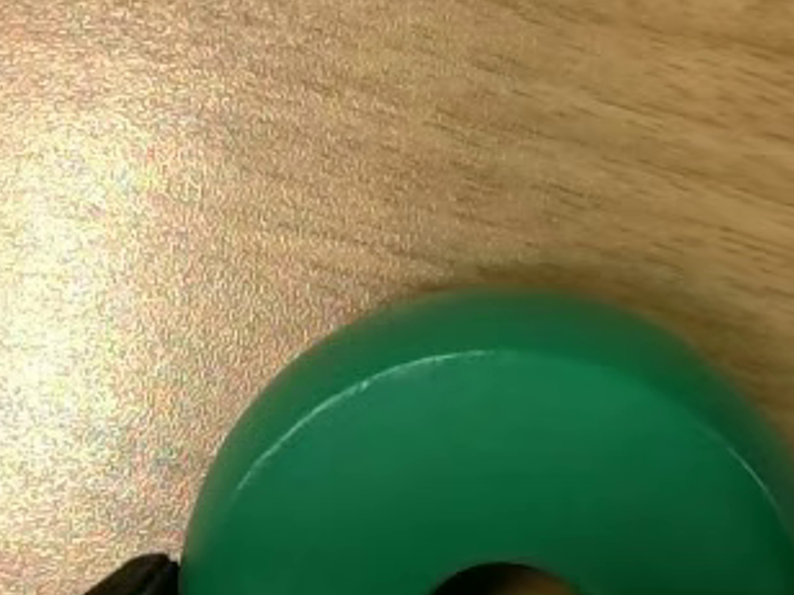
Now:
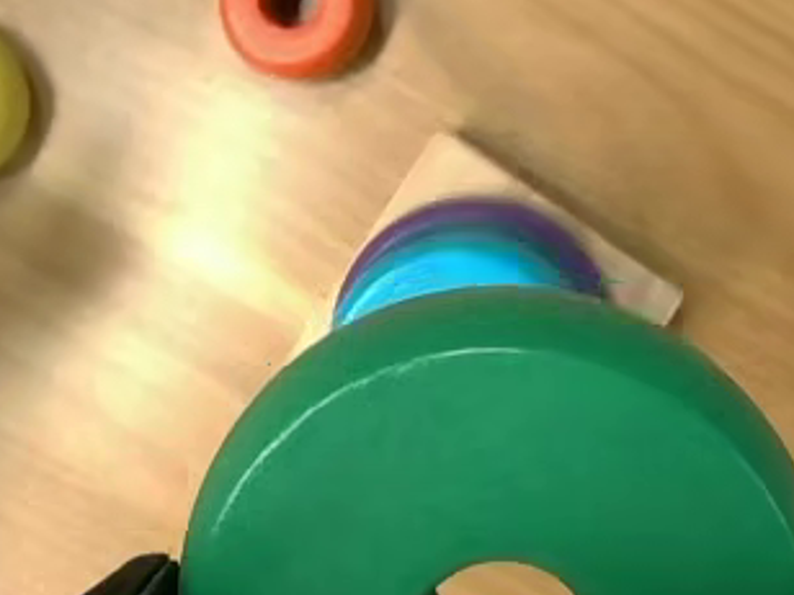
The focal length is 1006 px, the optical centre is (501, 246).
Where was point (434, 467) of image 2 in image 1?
moved
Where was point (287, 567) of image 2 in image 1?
moved
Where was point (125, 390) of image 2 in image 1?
out of view
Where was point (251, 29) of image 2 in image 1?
out of view
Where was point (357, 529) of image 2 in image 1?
moved
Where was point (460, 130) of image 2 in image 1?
out of view
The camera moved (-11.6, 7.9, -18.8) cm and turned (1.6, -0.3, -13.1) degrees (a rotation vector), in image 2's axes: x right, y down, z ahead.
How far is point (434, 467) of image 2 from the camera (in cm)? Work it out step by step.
In image 1: it moved, so can't triangulate
Estimated depth ≈ 8.1 cm
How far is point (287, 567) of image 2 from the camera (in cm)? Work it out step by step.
In image 1: it moved, so can't triangulate
Estimated depth ≈ 8.2 cm
